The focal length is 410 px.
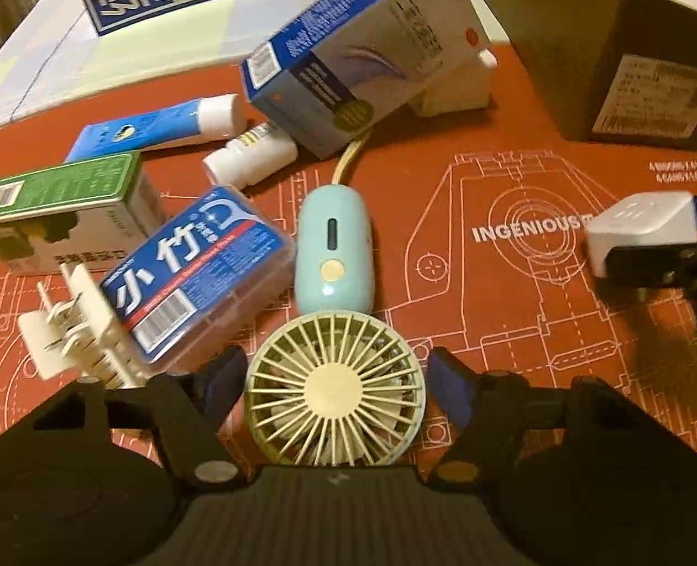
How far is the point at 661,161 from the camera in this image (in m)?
0.227

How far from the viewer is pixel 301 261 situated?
0.169 meters

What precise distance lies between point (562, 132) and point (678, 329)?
0.478ft

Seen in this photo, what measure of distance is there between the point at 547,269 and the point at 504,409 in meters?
0.132

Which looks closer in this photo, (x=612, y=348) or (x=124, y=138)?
(x=612, y=348)

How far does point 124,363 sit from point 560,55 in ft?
0.974

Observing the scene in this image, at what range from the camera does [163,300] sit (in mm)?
156

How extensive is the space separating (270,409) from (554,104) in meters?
0.255

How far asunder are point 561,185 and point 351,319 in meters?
0.159

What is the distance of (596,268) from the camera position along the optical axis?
0.572 feet

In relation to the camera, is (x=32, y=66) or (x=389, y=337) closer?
(x=389, y=337)

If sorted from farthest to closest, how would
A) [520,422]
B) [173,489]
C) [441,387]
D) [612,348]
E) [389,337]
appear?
[612,348]
[389,337]
[441,387]
[520,422]
[173,489]

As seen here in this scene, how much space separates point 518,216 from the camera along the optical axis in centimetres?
20.8

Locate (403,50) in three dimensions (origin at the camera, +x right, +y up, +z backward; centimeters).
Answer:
(2.7, 11.2, -17.5)

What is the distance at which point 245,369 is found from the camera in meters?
0.142

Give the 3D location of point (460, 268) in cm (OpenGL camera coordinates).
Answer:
(5.4, 0.6, -19.5)

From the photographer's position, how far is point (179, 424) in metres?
0.077

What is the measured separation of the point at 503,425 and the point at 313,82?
0.548 ft

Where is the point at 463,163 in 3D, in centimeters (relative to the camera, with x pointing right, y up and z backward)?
(6.7, 6.8, -22.5)

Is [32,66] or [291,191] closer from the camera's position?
[291,191]

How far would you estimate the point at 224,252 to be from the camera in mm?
165

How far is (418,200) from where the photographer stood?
0.701 ft

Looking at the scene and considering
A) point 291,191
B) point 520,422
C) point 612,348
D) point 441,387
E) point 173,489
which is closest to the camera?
point 173,489
